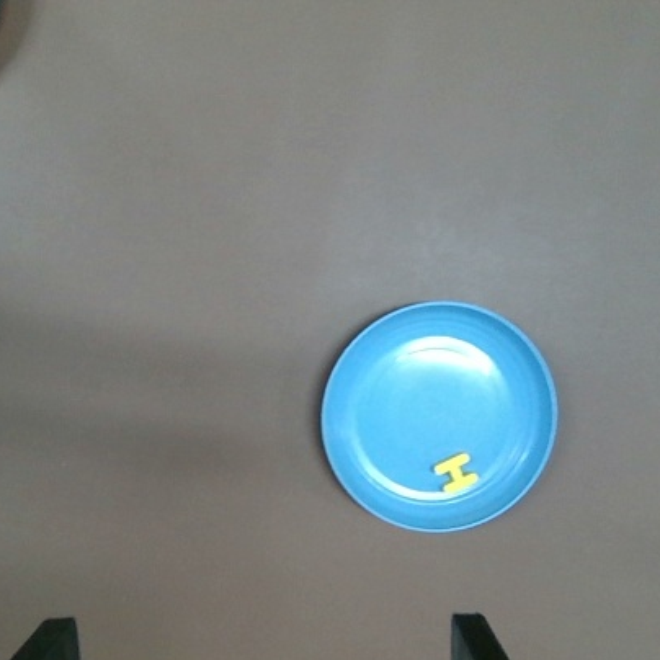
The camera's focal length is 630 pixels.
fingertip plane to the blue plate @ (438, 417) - 386 mm.
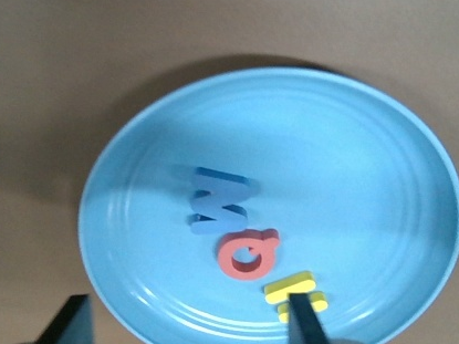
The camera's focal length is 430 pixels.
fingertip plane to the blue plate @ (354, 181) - 66 mm.
